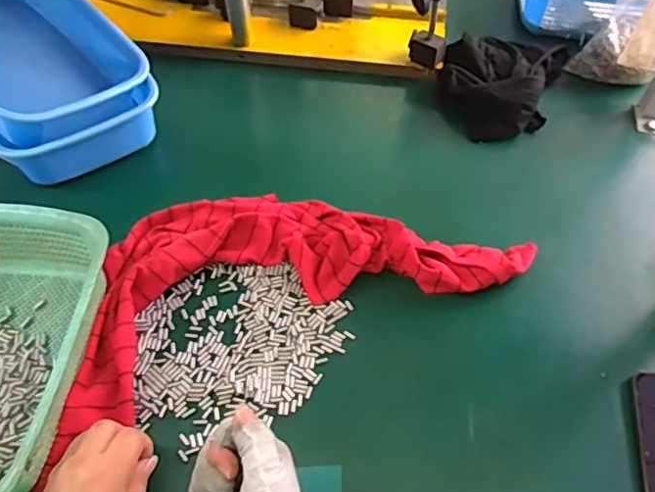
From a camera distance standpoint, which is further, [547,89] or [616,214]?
[547,89]

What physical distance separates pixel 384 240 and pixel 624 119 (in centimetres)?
43.9

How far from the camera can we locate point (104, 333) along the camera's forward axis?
0.556m

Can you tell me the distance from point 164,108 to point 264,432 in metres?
0.564

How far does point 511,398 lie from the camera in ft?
1.752

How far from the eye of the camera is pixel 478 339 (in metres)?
0.573

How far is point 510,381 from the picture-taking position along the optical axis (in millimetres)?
544

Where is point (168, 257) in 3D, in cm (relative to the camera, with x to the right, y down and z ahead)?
(-16.9, 1.5, 61.3)

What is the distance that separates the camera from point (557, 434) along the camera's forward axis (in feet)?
1.680

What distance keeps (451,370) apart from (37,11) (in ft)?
2.474

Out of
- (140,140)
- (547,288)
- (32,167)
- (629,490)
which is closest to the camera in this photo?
(629,490)

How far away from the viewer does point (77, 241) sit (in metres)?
0.584

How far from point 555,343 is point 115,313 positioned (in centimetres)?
45.6

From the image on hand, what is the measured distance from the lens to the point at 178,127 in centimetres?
81.9

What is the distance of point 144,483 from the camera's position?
0.478m

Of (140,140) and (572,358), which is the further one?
(140,140)

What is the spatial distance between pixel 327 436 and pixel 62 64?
680mm

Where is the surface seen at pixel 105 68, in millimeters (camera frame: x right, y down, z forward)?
(-302, -239, 806)

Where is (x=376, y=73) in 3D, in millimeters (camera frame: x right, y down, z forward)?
(77, -259, 875)

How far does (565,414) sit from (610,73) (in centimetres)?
52.2

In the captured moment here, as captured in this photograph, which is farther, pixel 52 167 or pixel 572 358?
pixel 52 167

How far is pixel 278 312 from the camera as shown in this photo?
60.3 centimetres

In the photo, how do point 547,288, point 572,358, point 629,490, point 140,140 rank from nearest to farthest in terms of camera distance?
point 629,490 < point 572,358 < point 547,288 < point 140,140
